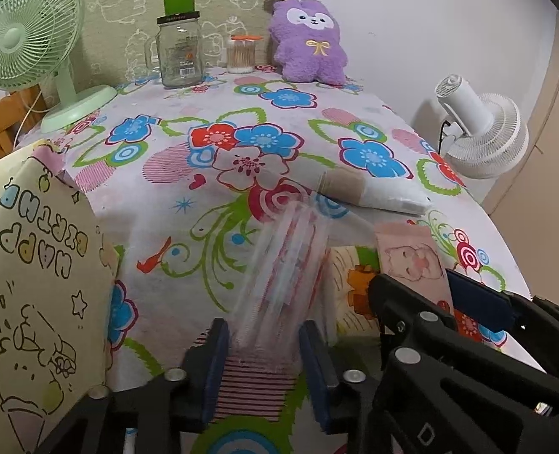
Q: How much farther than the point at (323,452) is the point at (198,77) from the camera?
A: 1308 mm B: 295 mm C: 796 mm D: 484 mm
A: B: 295 mm
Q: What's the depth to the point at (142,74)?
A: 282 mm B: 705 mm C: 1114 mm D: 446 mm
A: D: 446 mm
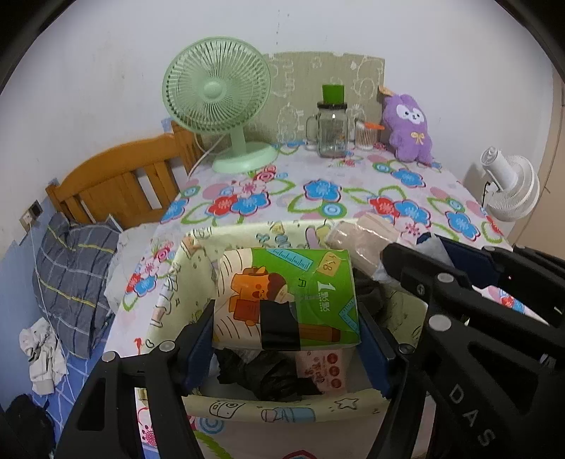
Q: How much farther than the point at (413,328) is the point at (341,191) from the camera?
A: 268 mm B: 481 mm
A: A: 268 mm
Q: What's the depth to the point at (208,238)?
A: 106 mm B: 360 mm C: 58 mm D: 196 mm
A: D: 196 mm
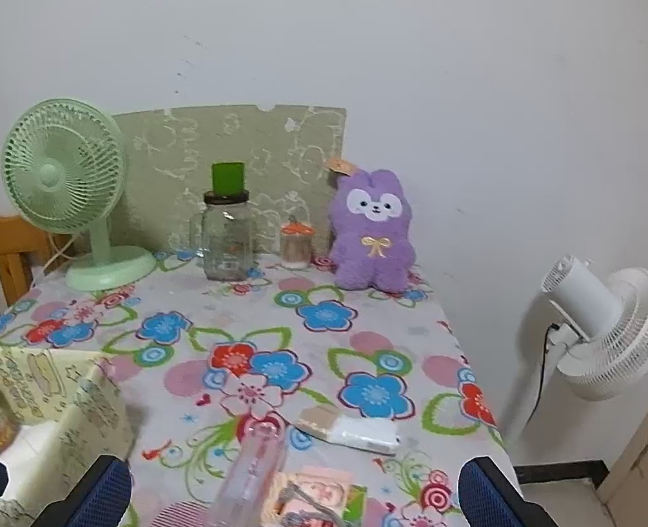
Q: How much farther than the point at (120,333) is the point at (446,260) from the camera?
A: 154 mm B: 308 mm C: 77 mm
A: B: 308 mm
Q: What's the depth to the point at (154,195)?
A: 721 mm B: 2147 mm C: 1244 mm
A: A: 721 mm
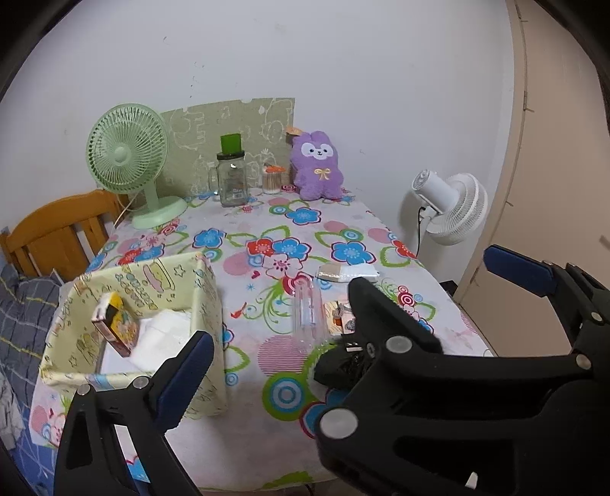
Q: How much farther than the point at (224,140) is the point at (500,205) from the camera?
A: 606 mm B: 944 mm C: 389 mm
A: C: 389 mm
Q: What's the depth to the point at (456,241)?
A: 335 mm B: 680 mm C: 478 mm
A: B: 680 mm
